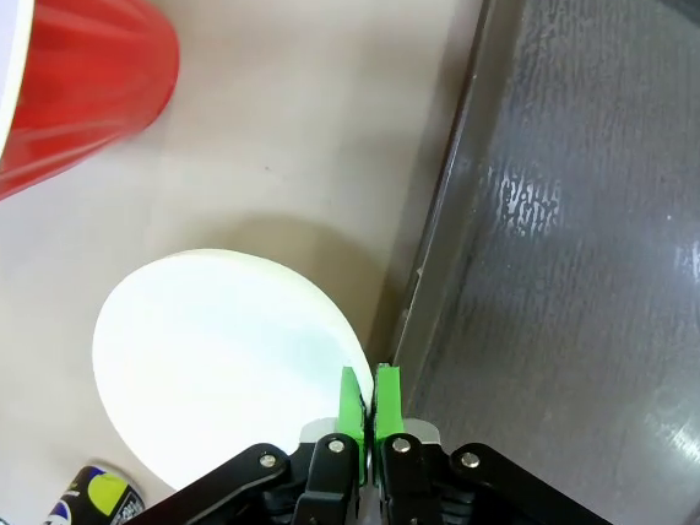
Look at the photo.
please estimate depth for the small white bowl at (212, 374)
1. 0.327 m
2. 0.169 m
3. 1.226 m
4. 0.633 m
2
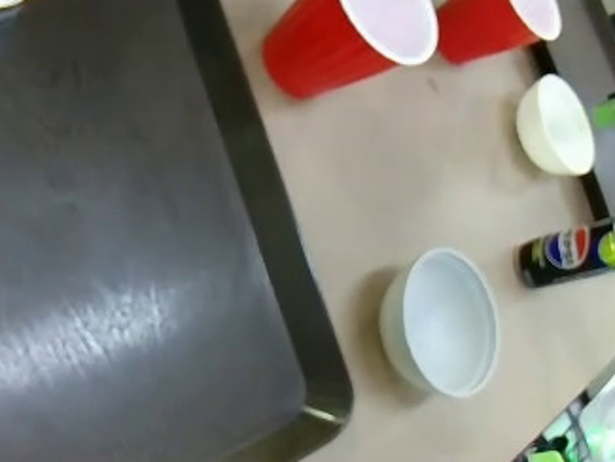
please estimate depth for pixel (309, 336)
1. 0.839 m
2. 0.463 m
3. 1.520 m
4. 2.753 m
2
